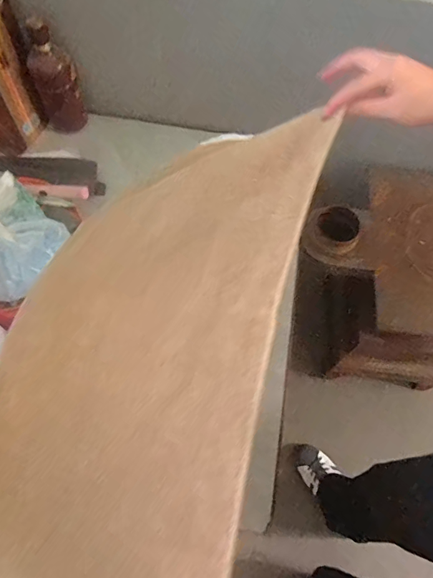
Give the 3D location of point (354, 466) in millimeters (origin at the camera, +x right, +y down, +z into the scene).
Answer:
(412, 531, 1249)

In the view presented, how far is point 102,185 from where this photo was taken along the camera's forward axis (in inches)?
35.54

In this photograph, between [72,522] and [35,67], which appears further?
[35,67]

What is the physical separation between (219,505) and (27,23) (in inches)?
34.65

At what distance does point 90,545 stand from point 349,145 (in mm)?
902

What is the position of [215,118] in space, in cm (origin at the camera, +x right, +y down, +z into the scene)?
(-0.2, -39.5, 96.7)

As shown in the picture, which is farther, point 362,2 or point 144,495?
point 362,2

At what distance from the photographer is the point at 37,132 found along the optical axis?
0.941m

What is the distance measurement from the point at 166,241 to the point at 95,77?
61.2 centimetres

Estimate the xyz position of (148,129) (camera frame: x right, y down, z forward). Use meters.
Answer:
(-0.158, -0.370, 0.968)

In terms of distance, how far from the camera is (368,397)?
4.309ft

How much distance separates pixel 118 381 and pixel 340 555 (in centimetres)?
95.0

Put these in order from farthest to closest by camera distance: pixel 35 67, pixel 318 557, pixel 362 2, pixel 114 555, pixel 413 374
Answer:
1. pixel 413 374
2. pixel 318 557
3. pixel 35 67
4. pixel 362 2
5. pixel 114 555

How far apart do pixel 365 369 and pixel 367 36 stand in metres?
0.848

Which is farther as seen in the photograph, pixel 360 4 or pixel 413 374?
pixel 413 374

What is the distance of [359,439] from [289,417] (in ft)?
0.724

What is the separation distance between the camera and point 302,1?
71.2 cm

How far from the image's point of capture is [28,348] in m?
0.471

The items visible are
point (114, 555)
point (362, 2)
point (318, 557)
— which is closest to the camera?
point (114, 555)

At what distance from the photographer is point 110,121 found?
96.9 cm

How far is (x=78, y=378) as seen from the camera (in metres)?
0.437

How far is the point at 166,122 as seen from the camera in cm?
98.0

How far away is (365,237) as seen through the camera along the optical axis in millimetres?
859
